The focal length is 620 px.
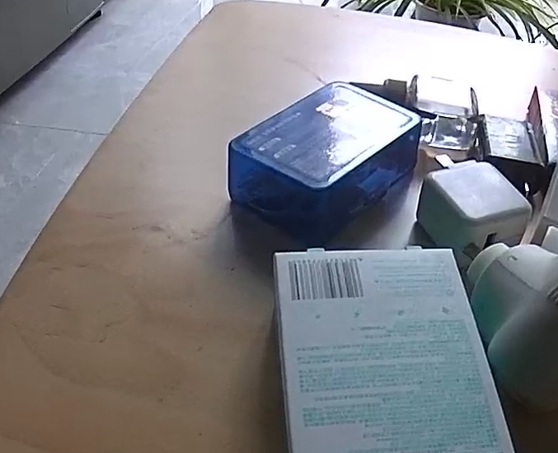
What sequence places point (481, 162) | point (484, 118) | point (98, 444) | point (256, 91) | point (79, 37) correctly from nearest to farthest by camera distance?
point (98, 444)
point (481, 162)
point (484, 118)
point (256, 91)
point (79, 37)

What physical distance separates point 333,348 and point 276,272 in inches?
1.51

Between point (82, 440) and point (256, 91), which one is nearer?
point (82, 440)

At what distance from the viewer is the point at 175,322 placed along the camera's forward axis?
24.1cm

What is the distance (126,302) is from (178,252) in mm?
35

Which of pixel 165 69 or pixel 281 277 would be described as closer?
pixel 281 277

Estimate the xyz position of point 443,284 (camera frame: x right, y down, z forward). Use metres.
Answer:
(0.059, 0.020, 0.215)

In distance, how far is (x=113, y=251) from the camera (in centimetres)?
27.1

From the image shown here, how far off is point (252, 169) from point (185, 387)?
0.332 ft

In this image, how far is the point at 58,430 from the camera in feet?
0.667

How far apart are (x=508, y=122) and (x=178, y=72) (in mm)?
208

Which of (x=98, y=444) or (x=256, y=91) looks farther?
(x=256, y=91)

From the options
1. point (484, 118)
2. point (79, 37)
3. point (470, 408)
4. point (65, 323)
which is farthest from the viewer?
point (79, 37)

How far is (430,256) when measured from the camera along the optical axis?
22.5 cm

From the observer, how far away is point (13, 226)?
2.730 ft

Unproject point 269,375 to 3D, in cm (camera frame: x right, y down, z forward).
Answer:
(-0.4, 5.5, 22.2)

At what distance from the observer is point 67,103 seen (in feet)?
3.521

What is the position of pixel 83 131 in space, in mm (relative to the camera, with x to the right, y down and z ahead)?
(-331, -168, 1005)

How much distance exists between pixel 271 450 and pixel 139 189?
15.6cm

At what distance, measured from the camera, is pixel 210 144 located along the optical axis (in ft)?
1.086

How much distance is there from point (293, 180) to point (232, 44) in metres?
0.204

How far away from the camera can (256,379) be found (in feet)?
0.724

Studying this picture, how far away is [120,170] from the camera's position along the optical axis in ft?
1.033
